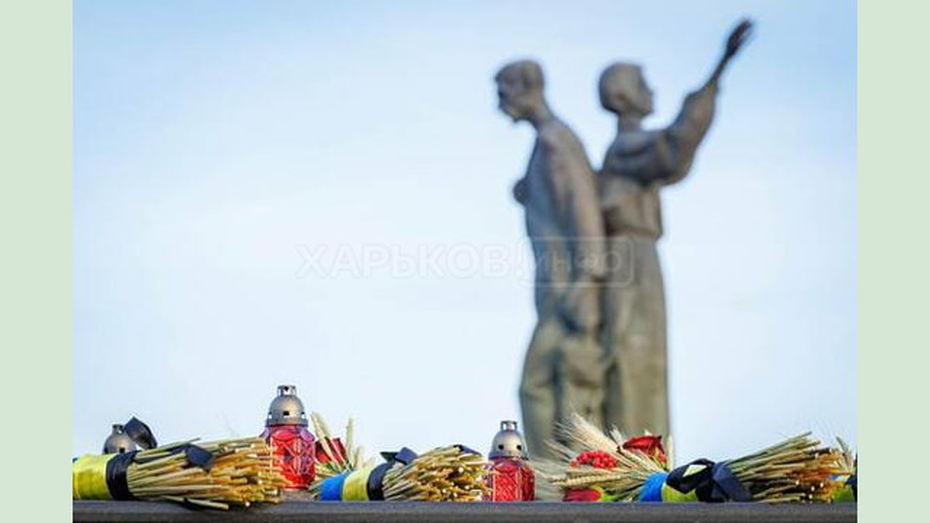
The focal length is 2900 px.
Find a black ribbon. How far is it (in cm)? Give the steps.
Location: (709, 483)
Edge pixels: (669, 474), (751, 496)
Size in the image = sqrt((751 - 669)**2 + (496 - 474)**2) = 85 px
Actual size ~ 12.2 cm
Depth = focal length * actual size / size in the image = 2900 * 12.2 / 85 = 416.2 cm
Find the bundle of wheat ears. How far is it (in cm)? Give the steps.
Location: (634, 467)
Edge pixels: (535, 464), (837, 472)
Size in the image = sqrt((837 - 535)**2 + (472 - 464)**2) = 302 px
Actual size ~ 43.1 cm
Depth = focal length * actual size / size in the image = 2900 * 43.1 / 302 = 413.9 cm
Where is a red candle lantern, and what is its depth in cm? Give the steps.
Location: (291, 438)
Edge pixels: (279, 385), (301, 487)
Size in the image = sqrt((301 - 279)**2 + (487 - 385)**2) = 104 px
Actual size ~ 15.2 cm
Depth = focal length * actual size / size in the image = 2900 * 15.2 / 104 = 423.8 cm
